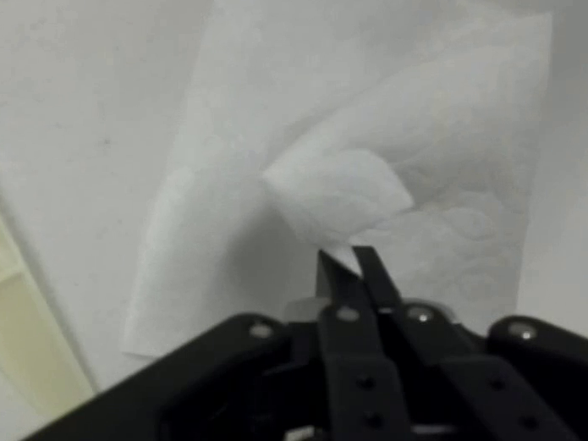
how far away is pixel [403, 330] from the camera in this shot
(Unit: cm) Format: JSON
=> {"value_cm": 12.4}
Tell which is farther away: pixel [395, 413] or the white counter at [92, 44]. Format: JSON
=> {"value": "white counter at [92, 44]"}
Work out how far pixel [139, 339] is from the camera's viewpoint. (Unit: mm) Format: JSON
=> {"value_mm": 175}
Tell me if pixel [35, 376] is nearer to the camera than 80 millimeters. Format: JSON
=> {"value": false}
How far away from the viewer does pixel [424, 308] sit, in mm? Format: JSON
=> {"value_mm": 133}
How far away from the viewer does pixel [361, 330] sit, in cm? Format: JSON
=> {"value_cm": 12.3}
